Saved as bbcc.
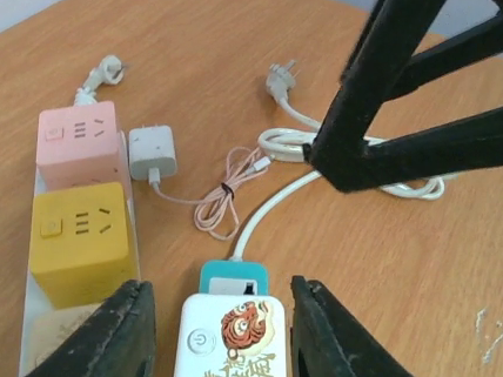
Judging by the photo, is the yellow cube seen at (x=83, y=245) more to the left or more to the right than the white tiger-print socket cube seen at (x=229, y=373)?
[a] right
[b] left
b
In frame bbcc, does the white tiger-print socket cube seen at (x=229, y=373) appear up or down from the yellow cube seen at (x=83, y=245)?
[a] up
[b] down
b
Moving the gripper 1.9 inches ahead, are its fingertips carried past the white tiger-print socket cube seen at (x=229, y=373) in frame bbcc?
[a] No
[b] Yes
a
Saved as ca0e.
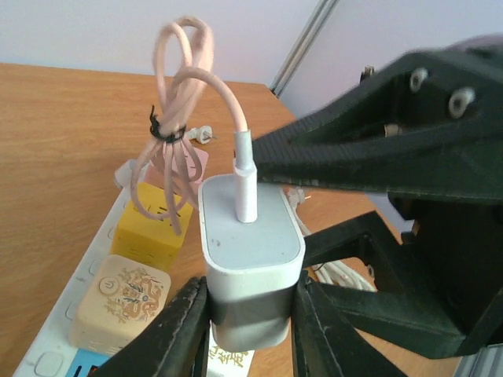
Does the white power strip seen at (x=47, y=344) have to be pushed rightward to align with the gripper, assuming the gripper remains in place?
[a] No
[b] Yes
b
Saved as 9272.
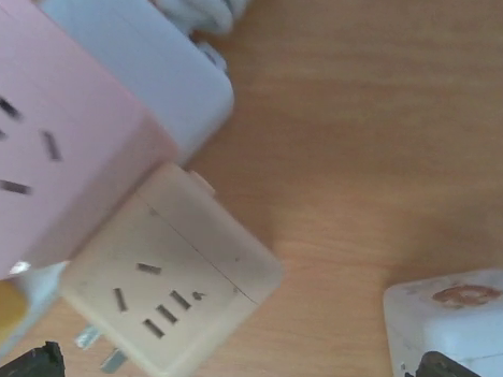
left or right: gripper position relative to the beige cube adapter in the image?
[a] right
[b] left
a
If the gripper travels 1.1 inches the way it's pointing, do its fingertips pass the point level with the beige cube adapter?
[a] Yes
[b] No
b
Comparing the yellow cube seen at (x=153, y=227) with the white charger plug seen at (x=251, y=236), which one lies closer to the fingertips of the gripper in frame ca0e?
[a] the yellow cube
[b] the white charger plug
b
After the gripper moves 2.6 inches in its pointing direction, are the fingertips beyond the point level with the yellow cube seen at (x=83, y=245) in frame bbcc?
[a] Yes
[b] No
b
